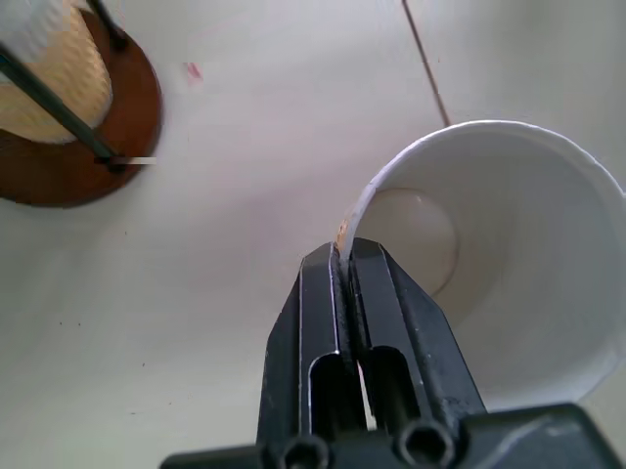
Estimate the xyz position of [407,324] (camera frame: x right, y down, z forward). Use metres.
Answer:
(0.017, 0.015, 0.064)

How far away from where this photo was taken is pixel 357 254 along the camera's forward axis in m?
0.080

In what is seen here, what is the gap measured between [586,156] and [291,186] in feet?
0.452

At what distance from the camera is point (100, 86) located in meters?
0.191

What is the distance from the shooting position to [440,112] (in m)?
0.221

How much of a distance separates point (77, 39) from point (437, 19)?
0.633 feet

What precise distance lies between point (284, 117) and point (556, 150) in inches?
5.69

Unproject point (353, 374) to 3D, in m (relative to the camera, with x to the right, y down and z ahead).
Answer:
(0.007, 0.023, 0.063)

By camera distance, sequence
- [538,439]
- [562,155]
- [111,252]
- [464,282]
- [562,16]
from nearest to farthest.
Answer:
[538,439] < [562,155] < [464,282] < [111,252] < [562,16]

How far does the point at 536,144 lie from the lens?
86 millimetres

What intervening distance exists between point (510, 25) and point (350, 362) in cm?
25.4

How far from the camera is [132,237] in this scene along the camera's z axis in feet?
0.618

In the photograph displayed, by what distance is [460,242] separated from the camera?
14.7cm

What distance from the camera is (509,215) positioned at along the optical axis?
0.120m

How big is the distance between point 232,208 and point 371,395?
0.493ft

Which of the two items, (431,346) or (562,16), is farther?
(562,16)

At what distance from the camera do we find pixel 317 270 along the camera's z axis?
0.077 meters

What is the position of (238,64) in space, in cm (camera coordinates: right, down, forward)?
(-3.7, -9.0, 20.4)

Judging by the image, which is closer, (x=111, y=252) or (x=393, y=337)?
(x=393, y=337)

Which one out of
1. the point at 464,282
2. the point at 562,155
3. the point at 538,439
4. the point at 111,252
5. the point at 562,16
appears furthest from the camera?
the point at 562,16

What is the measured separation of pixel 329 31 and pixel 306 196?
0.095 meters

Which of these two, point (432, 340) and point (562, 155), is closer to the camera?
point (432, 340)

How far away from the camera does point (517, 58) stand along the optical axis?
232 millimetres
